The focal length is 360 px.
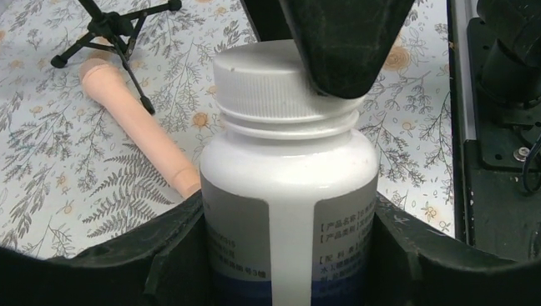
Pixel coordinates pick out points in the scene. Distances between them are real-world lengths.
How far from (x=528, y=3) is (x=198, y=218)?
28.9 centimetres

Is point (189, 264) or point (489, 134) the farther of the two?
point (489, 134)

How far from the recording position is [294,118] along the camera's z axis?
0.256 ft

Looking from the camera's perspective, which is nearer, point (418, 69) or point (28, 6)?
point (418, 69)

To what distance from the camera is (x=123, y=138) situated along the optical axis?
0.440m

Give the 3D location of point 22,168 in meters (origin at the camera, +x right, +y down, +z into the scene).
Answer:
(-0.297, 0.019, 0.450)

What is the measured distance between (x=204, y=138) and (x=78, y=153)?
157 mm

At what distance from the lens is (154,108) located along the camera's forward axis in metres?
0.453

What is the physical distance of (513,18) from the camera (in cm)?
26.1

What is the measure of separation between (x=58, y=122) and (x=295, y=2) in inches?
19.47

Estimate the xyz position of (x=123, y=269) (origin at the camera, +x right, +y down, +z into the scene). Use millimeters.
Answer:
(-25, 20, 63)

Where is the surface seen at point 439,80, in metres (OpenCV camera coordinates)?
(0.190, -0.082, 0.388)

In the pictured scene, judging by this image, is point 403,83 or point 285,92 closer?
point 285,92

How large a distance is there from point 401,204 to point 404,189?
0.051 feet

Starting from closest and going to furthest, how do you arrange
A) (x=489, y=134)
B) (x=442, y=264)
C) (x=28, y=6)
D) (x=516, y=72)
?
1. (x=442, y=264)
2. (x=516, y=72)
3. (x=489, y=134)
4. (x=28, y=6)

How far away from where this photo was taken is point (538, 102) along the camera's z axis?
33.4 centimetres

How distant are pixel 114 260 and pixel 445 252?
0.065m

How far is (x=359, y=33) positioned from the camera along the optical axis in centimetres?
6.8

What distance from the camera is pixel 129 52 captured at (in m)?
0.492

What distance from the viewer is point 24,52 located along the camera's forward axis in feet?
1.840

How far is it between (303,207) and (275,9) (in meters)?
0.058

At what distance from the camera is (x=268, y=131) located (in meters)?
0.081

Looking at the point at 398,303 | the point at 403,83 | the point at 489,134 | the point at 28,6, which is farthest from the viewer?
the point at 28,6
